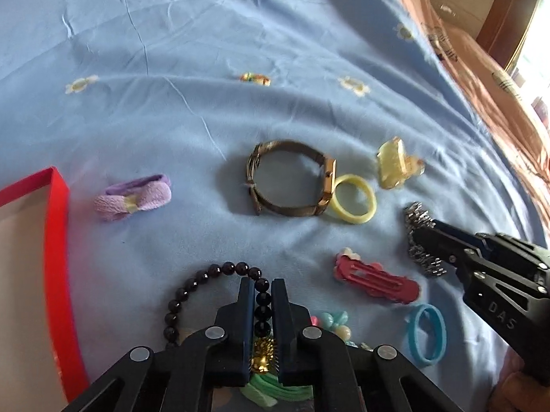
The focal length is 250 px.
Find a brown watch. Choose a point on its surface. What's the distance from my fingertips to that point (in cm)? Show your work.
Where the fingertips would meet: at (260, 287), depth ~ 13.1 cm
Brown watch: at (328, 164), depth ~ 15.4 cm
Forward = object depth - fingertip depth = 15.4 - 13.1 = 2.3 cm
Right of the fingertips ~ 4.5 cm
Down from the fingertips ~ -7.4 cm
Distance = sqrt(forward**2 + right**2 + down**2) = sqrt(2.3**2 + 4.5**2 + (-7.4)**2) = 9.0 cm
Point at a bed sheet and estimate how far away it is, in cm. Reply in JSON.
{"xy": [163, 41], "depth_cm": 23.2}
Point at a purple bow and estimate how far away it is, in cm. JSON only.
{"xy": [150, 193], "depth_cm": 12.4}
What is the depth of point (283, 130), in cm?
18.3
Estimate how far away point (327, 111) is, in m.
0.20
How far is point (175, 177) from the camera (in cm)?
15.3
